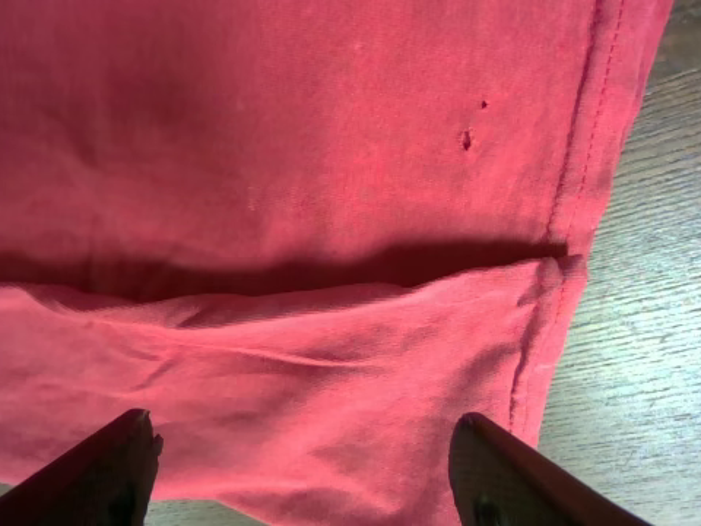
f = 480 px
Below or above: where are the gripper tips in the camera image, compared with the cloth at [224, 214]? Below
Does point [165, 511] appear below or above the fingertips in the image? Below
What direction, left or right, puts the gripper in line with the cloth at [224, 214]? Left
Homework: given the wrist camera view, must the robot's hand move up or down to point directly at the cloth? Up
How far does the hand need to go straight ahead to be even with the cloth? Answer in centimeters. ~8 centimeters
